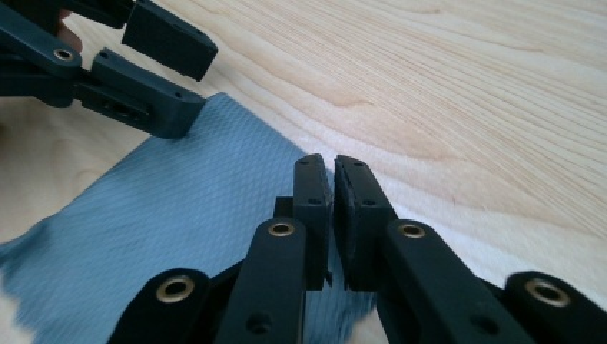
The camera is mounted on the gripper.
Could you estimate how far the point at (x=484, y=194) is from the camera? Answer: around 13 cm
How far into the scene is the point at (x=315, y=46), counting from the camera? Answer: around 19 cm
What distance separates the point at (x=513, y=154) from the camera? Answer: around 14 cm
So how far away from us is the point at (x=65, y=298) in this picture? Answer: around 12 cm
